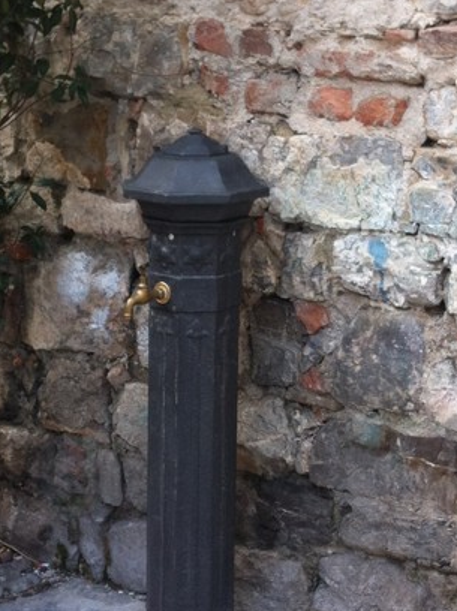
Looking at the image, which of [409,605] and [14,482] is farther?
[14,482]

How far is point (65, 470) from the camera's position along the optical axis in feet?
12.1

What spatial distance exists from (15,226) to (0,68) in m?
0.46

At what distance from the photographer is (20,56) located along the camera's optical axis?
341 centimetres

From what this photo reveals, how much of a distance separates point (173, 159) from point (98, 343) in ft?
2.64

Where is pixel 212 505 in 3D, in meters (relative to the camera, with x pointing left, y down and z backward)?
(0.04, 0.43, -3.03)

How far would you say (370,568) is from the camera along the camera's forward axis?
316cm

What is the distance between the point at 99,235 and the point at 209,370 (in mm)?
683

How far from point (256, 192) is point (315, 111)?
27 cm

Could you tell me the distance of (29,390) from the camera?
12.2 feet

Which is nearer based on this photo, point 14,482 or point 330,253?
point 330,253

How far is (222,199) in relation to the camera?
9.23 ft

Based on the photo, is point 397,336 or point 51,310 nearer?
point 397,336

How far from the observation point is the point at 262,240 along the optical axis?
3179mm

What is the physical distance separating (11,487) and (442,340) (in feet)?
4.64

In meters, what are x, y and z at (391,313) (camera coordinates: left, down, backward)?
(-0.35, 0.02, -3.03)

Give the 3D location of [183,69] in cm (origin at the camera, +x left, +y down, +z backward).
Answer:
(10, -55, -326)

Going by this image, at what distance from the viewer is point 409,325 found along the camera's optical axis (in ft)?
9.86

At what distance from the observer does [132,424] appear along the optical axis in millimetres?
3532

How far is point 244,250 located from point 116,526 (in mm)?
882

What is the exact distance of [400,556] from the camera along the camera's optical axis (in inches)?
122
